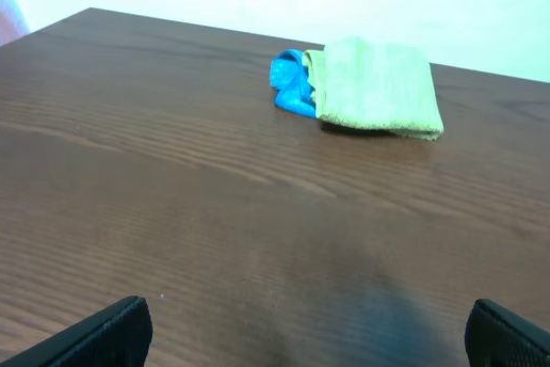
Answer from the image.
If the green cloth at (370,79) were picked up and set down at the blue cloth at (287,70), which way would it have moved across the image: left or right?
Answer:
left
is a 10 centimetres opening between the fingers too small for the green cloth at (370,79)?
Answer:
yes
